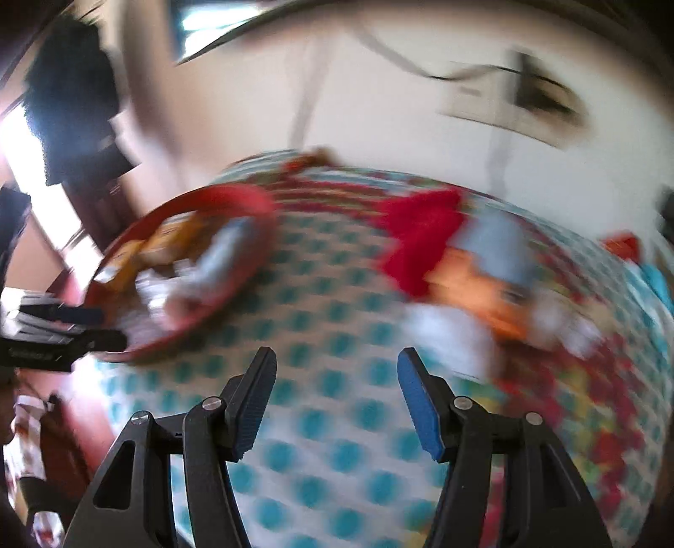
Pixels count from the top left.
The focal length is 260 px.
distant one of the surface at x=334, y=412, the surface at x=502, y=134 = surface at x=502, y=134
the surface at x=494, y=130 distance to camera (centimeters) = 26
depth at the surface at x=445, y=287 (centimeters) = 19
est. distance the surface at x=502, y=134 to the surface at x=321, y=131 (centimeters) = 31
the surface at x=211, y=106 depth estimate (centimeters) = 49
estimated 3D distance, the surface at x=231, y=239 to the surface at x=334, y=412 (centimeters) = 18
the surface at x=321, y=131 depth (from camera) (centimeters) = 42
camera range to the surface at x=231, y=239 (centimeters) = 24
